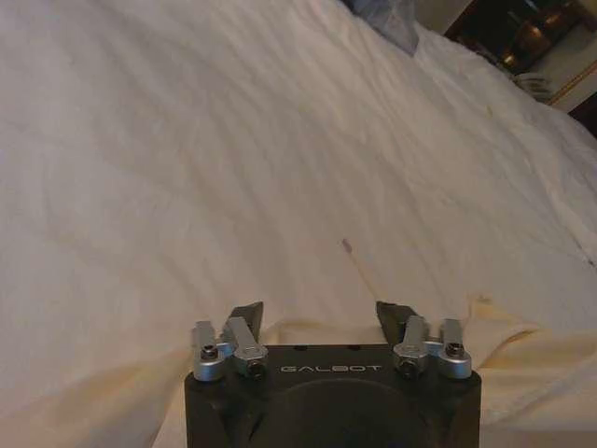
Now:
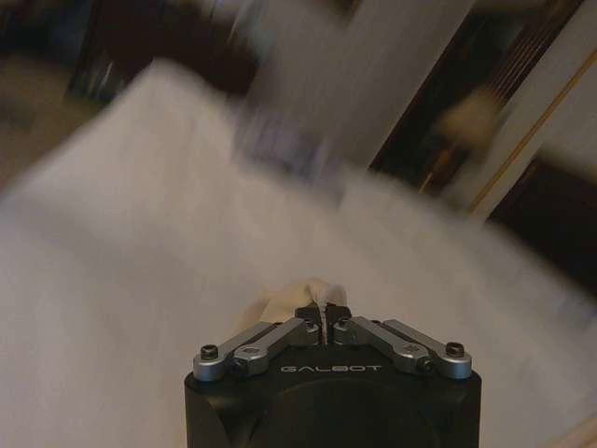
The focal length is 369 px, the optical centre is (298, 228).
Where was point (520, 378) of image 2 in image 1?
[582, 273]
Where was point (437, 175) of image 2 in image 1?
[523, 54]
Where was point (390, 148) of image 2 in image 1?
[470, 17]
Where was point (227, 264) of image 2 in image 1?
[279, 76]
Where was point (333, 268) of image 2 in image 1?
[400, 114]
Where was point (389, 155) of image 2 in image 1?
[467, 26]
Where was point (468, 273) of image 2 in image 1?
[545, 160]
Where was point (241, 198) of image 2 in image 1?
[300, 11]
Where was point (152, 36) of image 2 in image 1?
out of view
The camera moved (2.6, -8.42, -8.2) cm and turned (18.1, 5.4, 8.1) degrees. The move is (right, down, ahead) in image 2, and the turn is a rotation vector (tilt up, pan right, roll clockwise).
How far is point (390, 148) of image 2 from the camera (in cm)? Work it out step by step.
Same point in image 1: (470, 17)
Lens distortion: small
With the camera's turn undone = (470, 17) rotated by (-18.1, -5.4, -8.1) degrees = (393, 140)
Disparity in y = 140 - 148 = -8 px, too small to triangulate
Estimated depth ~ 380.8 cm
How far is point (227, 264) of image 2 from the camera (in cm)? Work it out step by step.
Same point in image 1: (279, 76)
Lens distortion: small
With the camera's turn undone = (279, 76) rotated by (-18.1, -5.4, -8.1) degrees = (234, 205)
Disparity in y = 205 - 264 = -59 px
Pixels from centre = 205 - 228 = -23 px
Depth = (focal length * move down - pixels from centre * move ahead) / disparity = (369 * (-8.42) - (-23) * (-8.2)) / (-59) = (-3106.98 - 188.6) / (-59) = -3295.58 / (-59) = 55.9 cm
